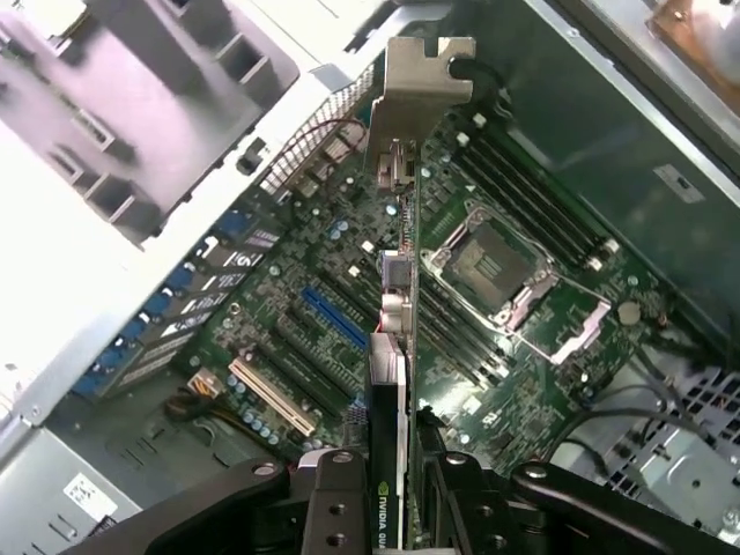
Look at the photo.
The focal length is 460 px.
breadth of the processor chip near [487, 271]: 6 cm.
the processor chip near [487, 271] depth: 38 cm.
